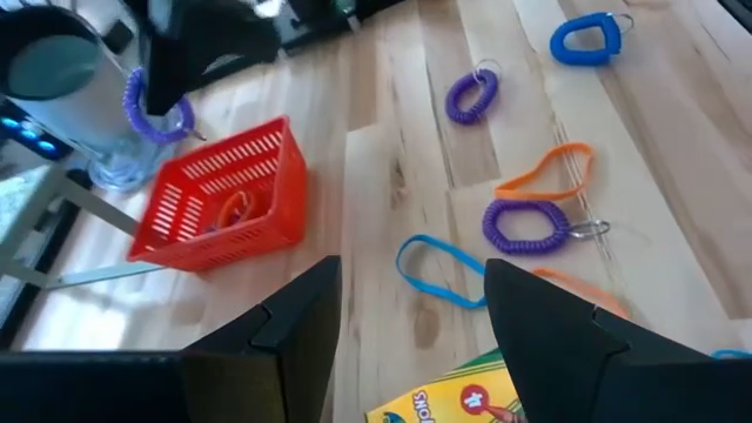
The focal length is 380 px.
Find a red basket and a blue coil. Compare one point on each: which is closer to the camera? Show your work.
Red basket: pixel (225, 194), depth ≈ 40.3 cm
Blue coil: pixel (586, 39), depth ≈ 31.9 cm
Depths: 31.9 < 40.3
Closer to the camera: blue coil
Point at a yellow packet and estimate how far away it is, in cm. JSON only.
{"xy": [452, 401], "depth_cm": 20.5}
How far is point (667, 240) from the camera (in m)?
0.216
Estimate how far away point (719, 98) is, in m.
0.247
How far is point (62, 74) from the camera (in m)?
0.420
